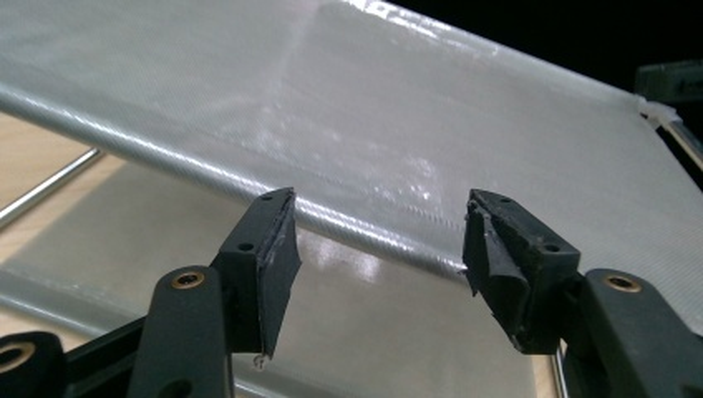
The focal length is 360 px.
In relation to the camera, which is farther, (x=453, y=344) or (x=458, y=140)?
(x=453, y=344)

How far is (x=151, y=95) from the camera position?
0.599 ft

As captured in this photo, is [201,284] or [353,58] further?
[353,58]

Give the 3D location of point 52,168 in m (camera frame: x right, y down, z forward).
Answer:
(-0.275, -0.028, 0.329)

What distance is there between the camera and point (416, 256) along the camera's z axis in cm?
11.3

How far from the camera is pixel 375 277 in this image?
1.114ft

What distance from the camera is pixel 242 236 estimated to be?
8.0cm

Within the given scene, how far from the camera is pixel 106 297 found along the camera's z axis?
0.852 ft

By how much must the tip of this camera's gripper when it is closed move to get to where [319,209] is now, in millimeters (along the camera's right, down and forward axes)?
(-21, -3, 6)

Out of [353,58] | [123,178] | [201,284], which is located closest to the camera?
[201,284]

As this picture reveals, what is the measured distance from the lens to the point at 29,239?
27.6 centimetres

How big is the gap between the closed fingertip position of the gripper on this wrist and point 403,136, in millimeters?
110

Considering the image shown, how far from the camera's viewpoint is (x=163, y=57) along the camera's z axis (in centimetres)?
20.8

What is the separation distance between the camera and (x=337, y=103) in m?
0.218

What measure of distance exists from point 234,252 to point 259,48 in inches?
8.04

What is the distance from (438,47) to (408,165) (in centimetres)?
15.7

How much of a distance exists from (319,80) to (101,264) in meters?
0.220

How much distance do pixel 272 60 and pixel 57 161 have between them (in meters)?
0.254

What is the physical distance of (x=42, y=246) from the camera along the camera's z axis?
27.5 cm

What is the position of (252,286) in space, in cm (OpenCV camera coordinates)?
(-2.0, 1.8, 7.3)

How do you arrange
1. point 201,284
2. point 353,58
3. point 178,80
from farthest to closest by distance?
point 353,58
point 178,80
point 201,284

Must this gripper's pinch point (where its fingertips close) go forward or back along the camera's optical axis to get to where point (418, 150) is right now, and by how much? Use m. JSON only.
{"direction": "forward", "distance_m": 0.093}

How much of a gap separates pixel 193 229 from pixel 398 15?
10.40 inches

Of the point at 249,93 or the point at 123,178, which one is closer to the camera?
the point at 249,93

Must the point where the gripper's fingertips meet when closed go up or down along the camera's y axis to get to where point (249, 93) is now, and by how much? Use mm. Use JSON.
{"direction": "up", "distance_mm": 66}

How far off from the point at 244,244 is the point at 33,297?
0.880 ft

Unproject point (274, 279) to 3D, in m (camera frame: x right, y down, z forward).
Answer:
(-0.017, 0.018, 0.081)
